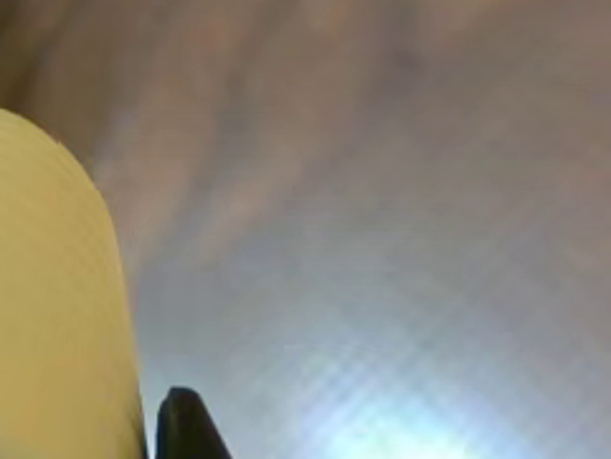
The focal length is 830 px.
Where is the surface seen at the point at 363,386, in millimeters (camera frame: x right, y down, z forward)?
(12, 34, 192)

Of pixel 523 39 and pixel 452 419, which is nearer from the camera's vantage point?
pixel 523 39

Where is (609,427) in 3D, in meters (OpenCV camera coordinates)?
(0.066, 0.043, 0.205)

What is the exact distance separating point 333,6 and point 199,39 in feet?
0.09

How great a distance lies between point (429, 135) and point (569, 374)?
0.207ft

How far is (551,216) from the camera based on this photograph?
18.9 cm

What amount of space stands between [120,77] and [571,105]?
93 mm

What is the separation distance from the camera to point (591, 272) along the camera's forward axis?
0.19 m

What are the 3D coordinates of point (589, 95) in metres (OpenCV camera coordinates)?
(0.057, -0.028, 0.183)

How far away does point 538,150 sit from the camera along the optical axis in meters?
0.18

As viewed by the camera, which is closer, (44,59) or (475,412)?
(44,59)

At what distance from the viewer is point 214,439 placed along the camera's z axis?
8.2cm

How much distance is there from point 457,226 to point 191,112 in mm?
62

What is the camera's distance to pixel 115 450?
0.253 ft

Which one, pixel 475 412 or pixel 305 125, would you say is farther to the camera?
pixel 475 412

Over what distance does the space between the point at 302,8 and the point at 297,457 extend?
9.9 cm

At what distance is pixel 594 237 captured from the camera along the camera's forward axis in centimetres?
19.2

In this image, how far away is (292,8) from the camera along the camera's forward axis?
0.17 metres

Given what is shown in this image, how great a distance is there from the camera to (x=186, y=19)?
0.536 ft

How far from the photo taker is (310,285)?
0.601ft

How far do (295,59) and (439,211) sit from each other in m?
0.04
